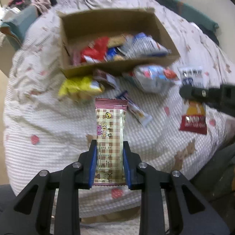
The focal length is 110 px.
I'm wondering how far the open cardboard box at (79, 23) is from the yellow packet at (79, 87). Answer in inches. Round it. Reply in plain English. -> The actual distance between the yellow packet at (79, 87) and the open cardboard box at (79, 23) is close to 9 in.
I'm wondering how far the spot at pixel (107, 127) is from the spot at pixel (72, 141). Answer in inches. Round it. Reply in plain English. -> The actual distance between the spot at pixel (72, 141) and the spot at pixel (107, 127) is close to 6 in.
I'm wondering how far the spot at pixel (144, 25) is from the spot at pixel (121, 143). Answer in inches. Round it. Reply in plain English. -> The actual distance between the spot at pixel (121, 143) and the spot at pixel (144, 25) is close to 15 in.
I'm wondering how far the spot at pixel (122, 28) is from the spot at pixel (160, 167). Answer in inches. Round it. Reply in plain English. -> The actual distance between the spot at pixel (160, 167) and the spot at pixel (122, 28) is close to 17 in.
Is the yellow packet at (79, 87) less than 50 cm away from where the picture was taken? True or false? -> True.
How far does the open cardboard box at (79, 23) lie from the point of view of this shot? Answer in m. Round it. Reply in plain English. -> Relative to the camera, the open cardboard box at (79, 23) sits at a depth of 0.23 m.
